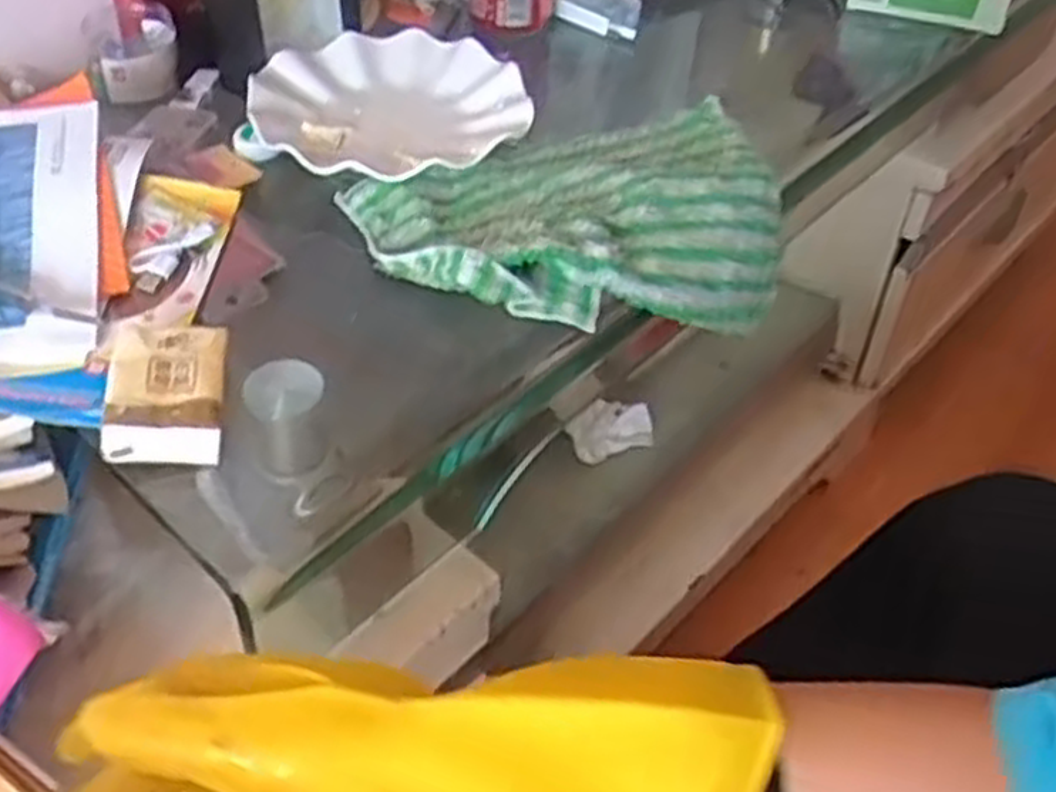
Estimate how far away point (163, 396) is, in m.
0.482
